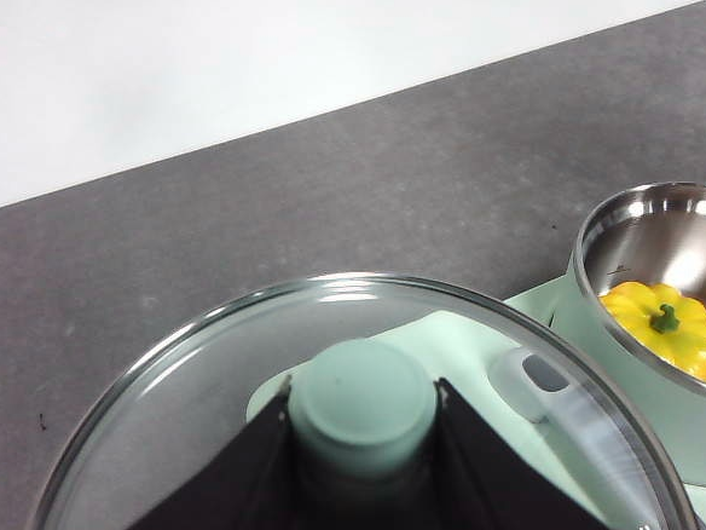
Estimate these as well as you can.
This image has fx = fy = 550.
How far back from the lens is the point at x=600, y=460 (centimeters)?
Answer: ~15.3 cm.
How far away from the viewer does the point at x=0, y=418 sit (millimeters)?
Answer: ~407 mm.
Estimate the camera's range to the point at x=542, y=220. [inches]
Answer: ~20.8 in.
